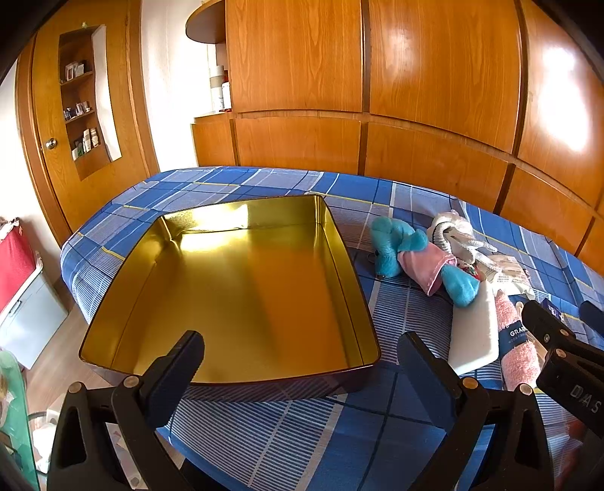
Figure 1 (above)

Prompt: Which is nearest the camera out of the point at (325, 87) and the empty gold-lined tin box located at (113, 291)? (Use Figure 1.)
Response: The empty gold-lined tin box located at (113, 291) is nearer.

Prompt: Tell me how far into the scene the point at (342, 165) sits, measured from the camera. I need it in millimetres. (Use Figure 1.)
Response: I'd say 543 millimetres.

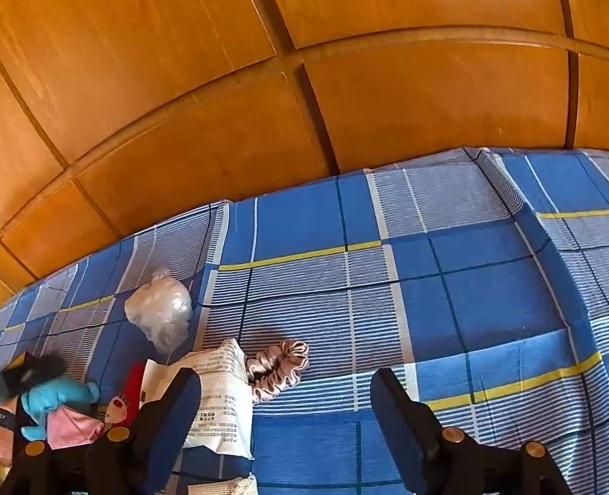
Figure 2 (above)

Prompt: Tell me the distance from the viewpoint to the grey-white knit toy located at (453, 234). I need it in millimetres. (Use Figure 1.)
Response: 254 millimetres or so.

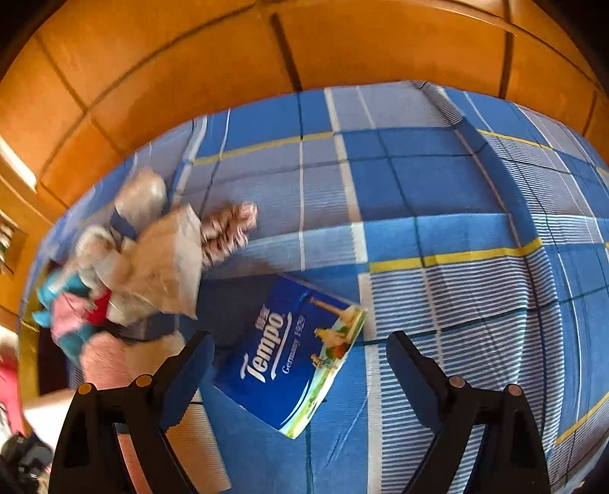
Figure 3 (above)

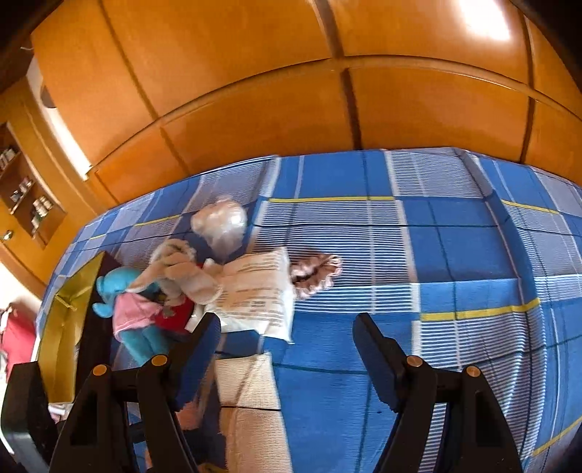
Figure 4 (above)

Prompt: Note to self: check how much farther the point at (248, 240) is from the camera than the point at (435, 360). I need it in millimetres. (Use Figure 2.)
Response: Something like 145 millimetres.

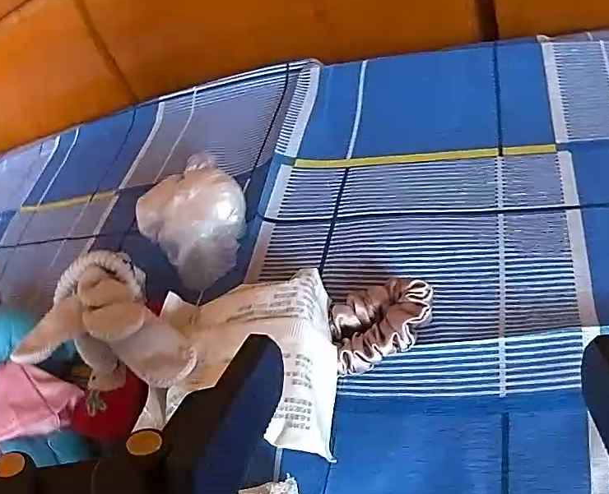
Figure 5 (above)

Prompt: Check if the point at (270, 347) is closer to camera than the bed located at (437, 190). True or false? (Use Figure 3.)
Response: True.

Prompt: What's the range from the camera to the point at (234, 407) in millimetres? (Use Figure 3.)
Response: Depth: 119 millimetres.

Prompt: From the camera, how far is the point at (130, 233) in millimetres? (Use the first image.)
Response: I'd say 384 millimetres.

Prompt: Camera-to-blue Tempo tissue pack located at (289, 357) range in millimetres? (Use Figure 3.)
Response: Somewhere near 102 millimetres.

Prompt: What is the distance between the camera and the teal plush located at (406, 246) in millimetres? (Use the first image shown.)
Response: I'd estimate 232 millimetres.

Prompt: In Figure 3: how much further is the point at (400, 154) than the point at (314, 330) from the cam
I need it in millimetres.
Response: 72 millimetres.

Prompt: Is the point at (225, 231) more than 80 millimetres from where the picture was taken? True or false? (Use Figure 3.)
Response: True.

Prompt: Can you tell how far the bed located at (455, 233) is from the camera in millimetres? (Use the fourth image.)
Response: Looks like 193 millimetres.

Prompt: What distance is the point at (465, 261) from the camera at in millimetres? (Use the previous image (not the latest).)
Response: It's roughly 171 millimetres from the lens.

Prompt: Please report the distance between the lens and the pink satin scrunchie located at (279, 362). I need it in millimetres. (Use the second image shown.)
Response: It's roughly 200 millimetres from the lens.

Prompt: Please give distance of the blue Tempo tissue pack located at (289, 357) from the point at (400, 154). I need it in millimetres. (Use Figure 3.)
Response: About 186 millimetres.

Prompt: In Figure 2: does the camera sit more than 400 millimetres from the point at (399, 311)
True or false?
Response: False.

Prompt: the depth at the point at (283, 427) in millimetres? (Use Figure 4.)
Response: It's about 122 millimetres away.

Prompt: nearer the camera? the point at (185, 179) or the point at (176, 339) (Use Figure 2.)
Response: The point at (176, 339), by the look of it.

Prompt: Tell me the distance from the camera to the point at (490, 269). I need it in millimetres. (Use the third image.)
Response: About 118 millimetres.

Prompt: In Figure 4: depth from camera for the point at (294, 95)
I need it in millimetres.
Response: Roughly 296 millimetres from the viewpoint.

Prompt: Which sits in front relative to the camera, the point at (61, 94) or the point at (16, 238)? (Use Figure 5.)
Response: The point at (16, 238), I think.

